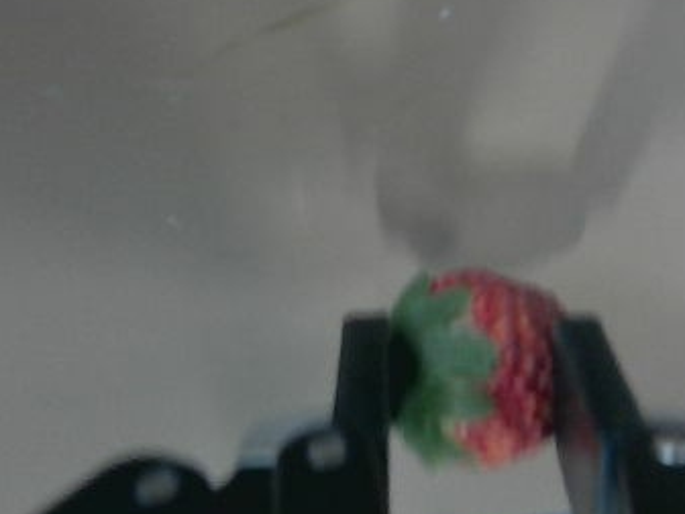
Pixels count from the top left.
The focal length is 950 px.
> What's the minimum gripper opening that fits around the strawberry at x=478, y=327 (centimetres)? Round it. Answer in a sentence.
The estimated width of the strawberry at x=478, y=327 is 2 centimetres.
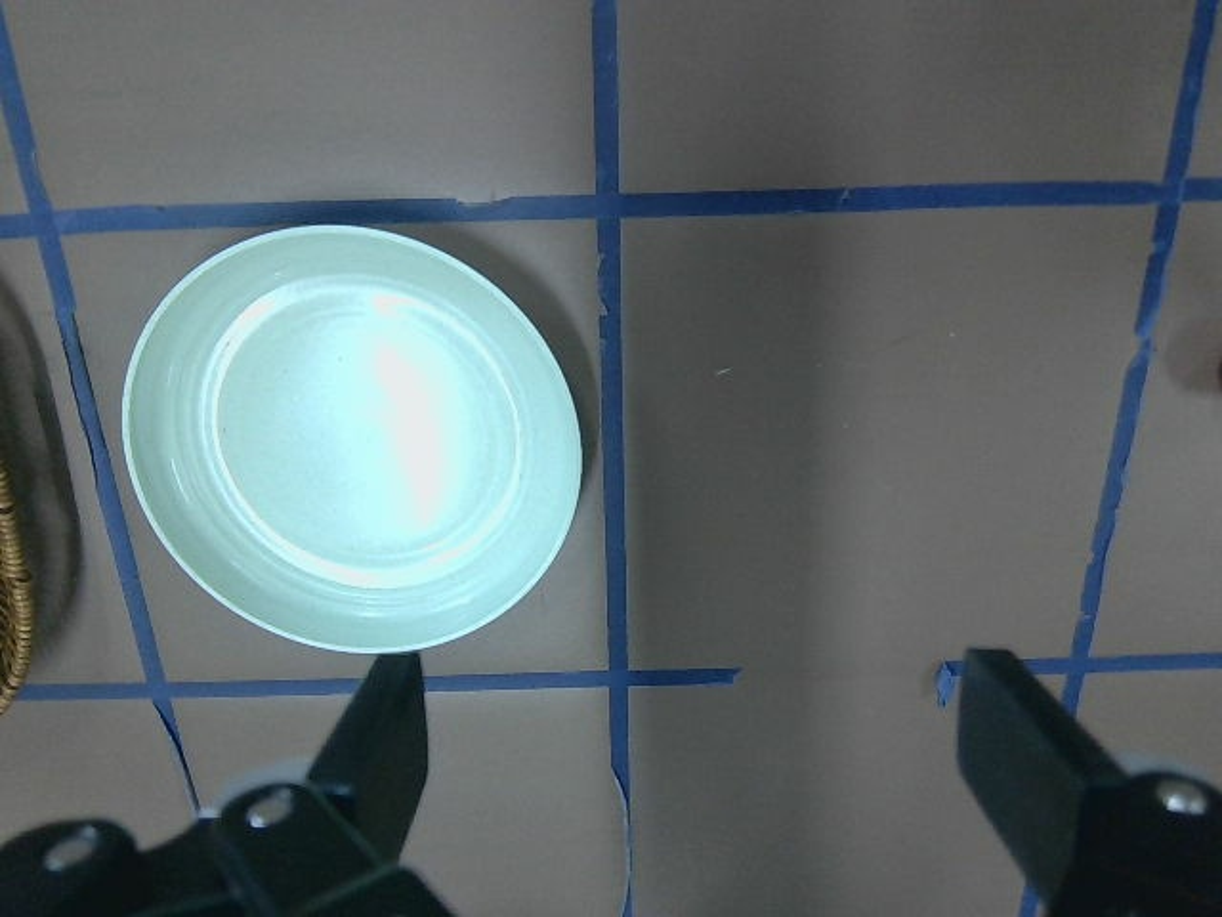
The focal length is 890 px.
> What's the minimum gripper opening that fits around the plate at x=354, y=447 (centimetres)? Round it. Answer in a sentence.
The estimated width of the plate at x=354, y=447 is 20 centimetres.
